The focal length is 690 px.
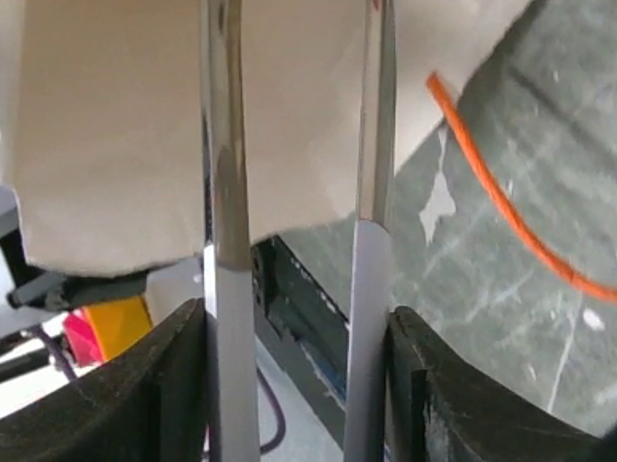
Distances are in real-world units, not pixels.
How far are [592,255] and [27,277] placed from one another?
381 mm

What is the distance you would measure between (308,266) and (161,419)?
1.099ft

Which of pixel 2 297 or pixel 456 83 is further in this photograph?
pixel 2 297

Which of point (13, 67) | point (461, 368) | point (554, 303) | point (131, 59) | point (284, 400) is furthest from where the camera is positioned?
point (284, 400)

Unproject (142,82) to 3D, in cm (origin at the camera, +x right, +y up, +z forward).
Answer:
(-6.2, 5.6, 26.2)

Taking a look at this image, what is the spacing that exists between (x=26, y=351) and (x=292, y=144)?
1433mm

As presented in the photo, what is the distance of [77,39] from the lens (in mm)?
263

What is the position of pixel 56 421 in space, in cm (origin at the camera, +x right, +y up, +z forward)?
(-3.0, -2.3, 8.4)

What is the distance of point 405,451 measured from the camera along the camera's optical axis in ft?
0.332

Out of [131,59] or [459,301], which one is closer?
[131,59]

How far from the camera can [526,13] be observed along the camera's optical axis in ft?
0.692

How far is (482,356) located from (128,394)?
22.7cm

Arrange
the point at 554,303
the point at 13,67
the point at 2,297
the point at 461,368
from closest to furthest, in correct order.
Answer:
1. the point at 461,368
2. the point at 13,67
3. the point at 554,303
4. the point at 2,297

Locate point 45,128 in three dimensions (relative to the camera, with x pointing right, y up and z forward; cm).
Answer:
(-9.4, 3.7, 24.9)

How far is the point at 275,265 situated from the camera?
1.561 ft

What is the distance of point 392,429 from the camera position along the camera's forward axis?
0.407 ft

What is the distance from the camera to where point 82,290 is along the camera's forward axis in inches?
18.78

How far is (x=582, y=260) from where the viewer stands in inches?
8.85

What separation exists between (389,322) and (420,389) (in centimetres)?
3.4

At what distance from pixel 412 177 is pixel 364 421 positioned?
18.6cm

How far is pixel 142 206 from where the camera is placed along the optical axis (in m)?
0.256

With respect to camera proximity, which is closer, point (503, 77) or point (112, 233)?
point (503, 77)

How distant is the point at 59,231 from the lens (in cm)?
24.9
